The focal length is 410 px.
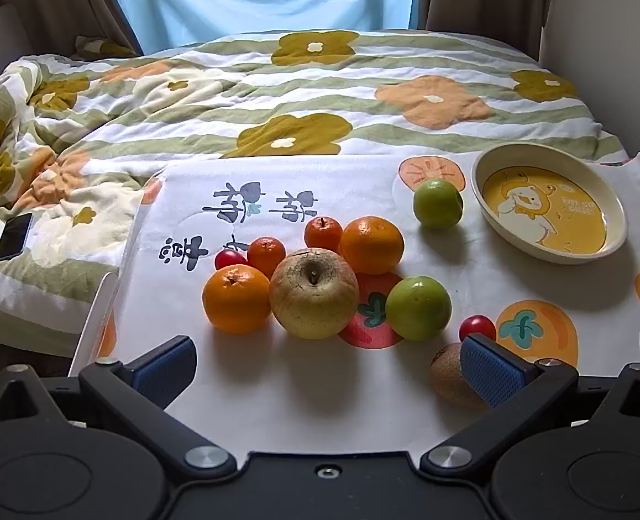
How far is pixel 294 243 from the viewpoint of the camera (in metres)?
0.423

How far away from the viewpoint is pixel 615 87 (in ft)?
3.130

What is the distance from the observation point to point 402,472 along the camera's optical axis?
60 millimetres

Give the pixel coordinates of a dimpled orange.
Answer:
(236,299)

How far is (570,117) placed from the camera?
0.870 meters

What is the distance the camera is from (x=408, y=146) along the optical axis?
2.717 ft

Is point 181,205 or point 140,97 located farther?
point 140,97

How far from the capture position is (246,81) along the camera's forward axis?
1.091m

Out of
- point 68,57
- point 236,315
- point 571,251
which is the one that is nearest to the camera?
point 236,315

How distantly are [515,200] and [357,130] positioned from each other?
19.26 inches

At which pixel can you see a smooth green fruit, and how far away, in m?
(417, 307), 0.314 m

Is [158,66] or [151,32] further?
[151,32]

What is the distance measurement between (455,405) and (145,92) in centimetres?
114.1

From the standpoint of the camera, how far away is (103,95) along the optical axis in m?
1.044

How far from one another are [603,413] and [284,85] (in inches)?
44.33

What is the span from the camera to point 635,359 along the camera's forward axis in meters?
0.304

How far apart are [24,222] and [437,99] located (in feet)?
3.427

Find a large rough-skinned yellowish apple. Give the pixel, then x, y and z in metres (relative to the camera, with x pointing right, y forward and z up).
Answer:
[314,293], at (-0.004, 0.306, -0.025)

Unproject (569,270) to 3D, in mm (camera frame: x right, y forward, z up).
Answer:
(264, 380, -13)

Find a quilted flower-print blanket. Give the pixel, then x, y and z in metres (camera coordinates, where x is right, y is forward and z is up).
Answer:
(336, 94), at (0.040, 0.973, 0.412)

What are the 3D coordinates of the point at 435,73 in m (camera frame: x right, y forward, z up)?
(0.329, 1.062, 0.531)
